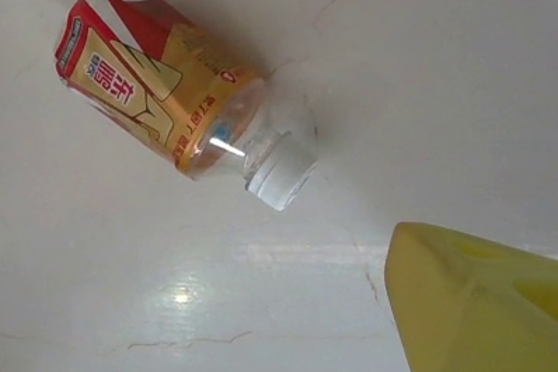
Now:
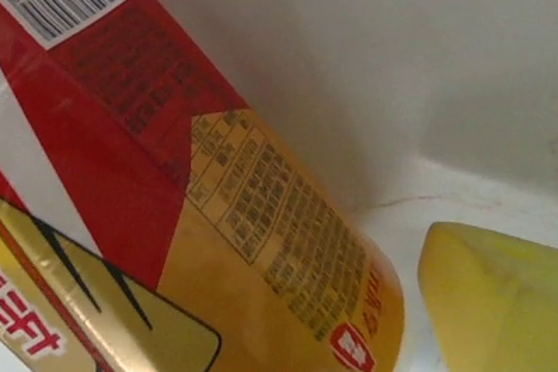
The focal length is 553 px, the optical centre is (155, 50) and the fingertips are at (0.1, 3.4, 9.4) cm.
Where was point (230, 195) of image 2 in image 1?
[184, 38]
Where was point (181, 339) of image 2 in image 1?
[170, 75]
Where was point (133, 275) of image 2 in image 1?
[153, 57]
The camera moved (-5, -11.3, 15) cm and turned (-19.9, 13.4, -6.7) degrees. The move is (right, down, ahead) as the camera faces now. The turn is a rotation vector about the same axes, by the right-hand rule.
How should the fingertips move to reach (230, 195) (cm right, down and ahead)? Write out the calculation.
In image 1: (184, 38)
Lens distortion: small
Without the rotation = (184, 38) rotated by (19.9, -13.4, 6.7) degrees = (63, -170)
Disparity in y = -170 - 195 = -365 px
Pixels from centre = -170 - 50 = -220 px
Depth = (focal length * move down - pixels from centre * move ahead) / disparity = (553 * (-11.3) - (-220) * 15) / (-365) = (-6248.9 - (-3300)) / (-365) = -2948.9 / (-365) = 8.1 cm
Right of the camera = (x - centre x) * depth / focal length = (230 - 155) * 8.1 / 553 = 1.1 cm
Down from the camera = (y - centre y) * depth / focal length = (195 - 50) * 8.1 / 553 = 2.1 cm
From the fingertips = (right, down, depth) - fingertips = (1.1, 2.1, 8.1) - (0.1, 3.4, 9.4) = (1.0, -1.3, -1.3) cm
If I closed now, would that point be between the fingertips? maybe
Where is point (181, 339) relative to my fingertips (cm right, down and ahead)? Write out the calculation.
In image 1: (170, 75)
Lens distortion: small
Without the rotation = (170, 75) rotated by (19.9, -13.4, 6.7) degrees = (44, -131)
Disparity in y = -131 - 339 = -470 px
Pixels from centre = -131 - 50 = -181 px
Depth = (focal length * move down - pixels from centre * move ahead) / disparity = (553 * (-11.3) - (-181) * 15) / (-470) = (-6248.9 - (-2715)) / (-470) = -3533.9 / (-470) = 7.5 cm
Right of the camera = (x - centre x) * depth / focal length = (181 - 155) * 7.5 / 553 = 0.4 cm
Down from the camera = (y - centre y) * depth / focal length = (339 - 50) * 7.5 / 553 = 3.9 cm
From the fingertips = (right, down, depth) - fingertips = (0.4, 3.9, 7.5) - (0.1, 3.4, 9.4) = (0.3, 0.5, -1.9) cm
If I closed now, would that point be between the fingertips? yes
